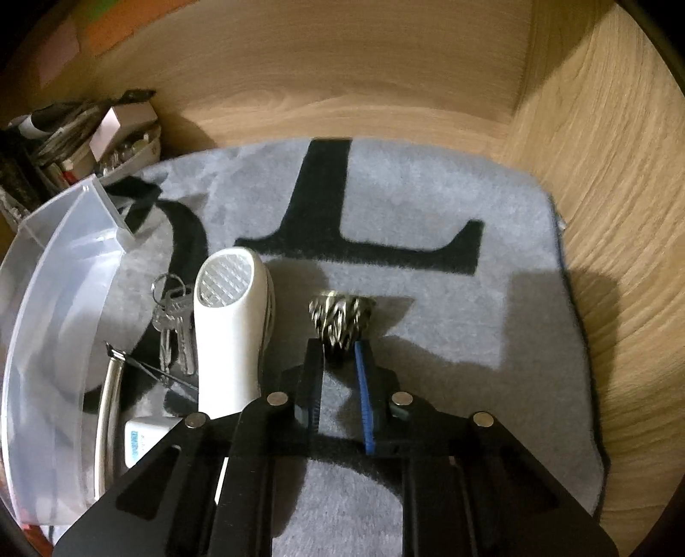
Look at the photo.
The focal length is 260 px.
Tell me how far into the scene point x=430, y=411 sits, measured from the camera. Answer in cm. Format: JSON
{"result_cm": 7.0}

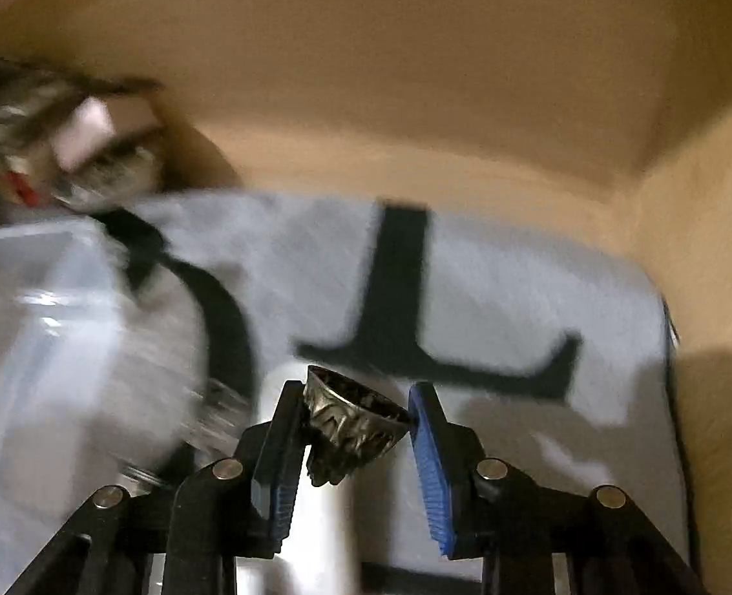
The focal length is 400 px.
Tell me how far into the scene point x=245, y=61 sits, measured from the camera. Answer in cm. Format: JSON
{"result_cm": 27.4}

